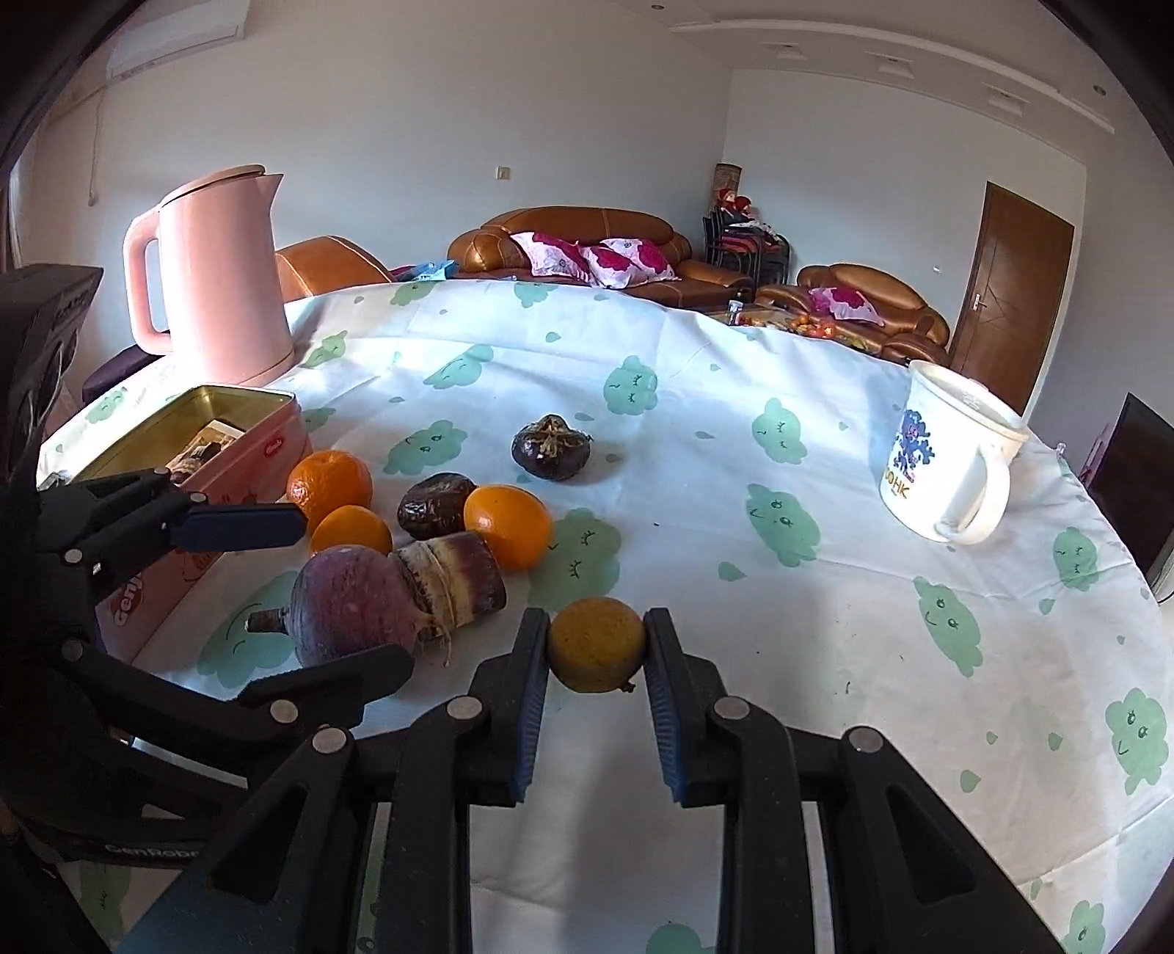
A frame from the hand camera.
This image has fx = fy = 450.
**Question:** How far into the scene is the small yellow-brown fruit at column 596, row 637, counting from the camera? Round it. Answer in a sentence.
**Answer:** The depth is 0.10m.

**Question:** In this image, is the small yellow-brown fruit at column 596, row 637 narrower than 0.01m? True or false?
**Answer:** false

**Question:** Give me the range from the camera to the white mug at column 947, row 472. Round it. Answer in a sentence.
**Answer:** The depth is 0.21m.

